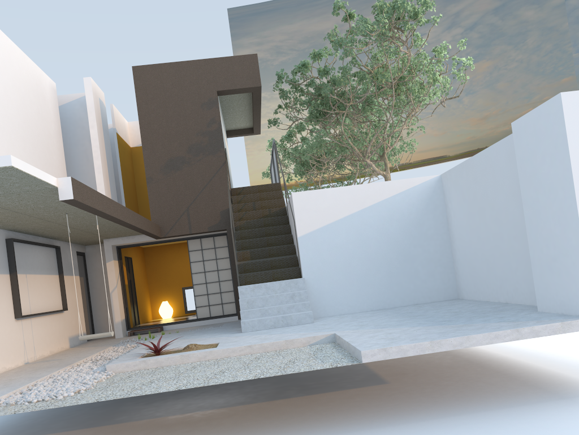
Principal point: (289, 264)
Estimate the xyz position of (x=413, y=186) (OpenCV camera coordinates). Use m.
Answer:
(2.22, -1.41, 8.95)

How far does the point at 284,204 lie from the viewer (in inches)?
421

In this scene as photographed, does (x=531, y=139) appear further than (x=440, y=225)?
No

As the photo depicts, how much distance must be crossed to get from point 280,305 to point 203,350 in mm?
2291

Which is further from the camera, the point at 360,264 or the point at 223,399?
the point at 360,264

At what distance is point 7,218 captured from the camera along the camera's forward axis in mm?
7097

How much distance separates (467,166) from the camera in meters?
7.89

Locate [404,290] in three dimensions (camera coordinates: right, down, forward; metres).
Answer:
(2.05, 0.45, 8.88)

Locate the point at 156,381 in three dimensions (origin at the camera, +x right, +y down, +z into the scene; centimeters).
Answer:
(-139, 122, 522)

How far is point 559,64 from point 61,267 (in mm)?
18830

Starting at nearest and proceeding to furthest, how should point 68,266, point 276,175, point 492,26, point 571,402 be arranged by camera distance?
point 571,402
point 68,266
point 276,175
point 492,26

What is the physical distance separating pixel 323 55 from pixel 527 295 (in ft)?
21.3

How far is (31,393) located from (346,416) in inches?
131

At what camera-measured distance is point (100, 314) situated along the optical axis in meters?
11.7

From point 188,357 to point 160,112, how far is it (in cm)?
657

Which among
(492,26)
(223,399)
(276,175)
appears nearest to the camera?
(223,399)

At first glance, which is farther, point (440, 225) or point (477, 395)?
point (440, 225)

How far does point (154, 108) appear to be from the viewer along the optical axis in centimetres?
1082

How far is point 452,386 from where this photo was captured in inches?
234

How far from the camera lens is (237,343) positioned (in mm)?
6617

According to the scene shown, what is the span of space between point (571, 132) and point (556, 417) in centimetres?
274

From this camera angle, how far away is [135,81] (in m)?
10.8

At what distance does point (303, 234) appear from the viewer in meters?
8.79
